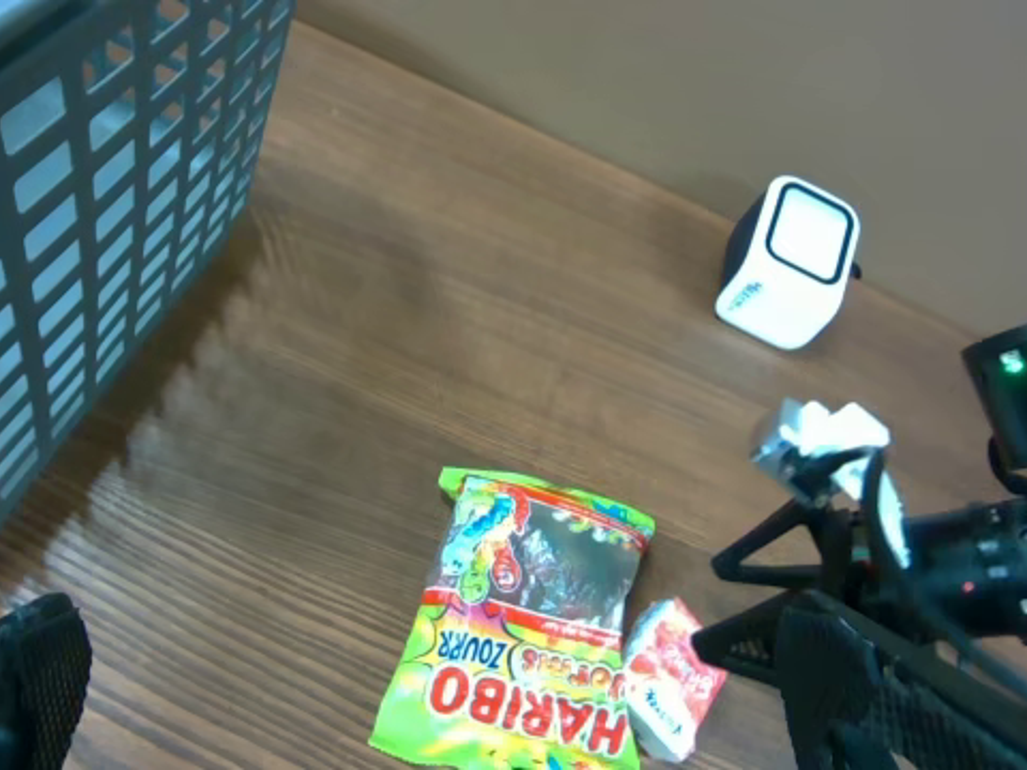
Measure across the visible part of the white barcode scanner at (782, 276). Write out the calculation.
Physical span ≈ 14.0 cm
Edge pixels: (753, 335), (825, 191)
Span in pixels = √((825 − 753)² + (335 − 191)²) = 161 px
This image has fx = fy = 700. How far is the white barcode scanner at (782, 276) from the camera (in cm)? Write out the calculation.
Depth = focal length × physical span ÷ span in pixels = 700 × 14.0 ÷ 161 = 60.9 cm
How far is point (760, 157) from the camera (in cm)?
64.9
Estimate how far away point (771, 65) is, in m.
0.587
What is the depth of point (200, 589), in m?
0.365
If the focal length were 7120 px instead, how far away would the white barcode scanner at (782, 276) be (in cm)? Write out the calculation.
Depth = focal length × physical span ÷ span in pixels = 7120 × 14.0 ÷ 161 = 619.1 cm
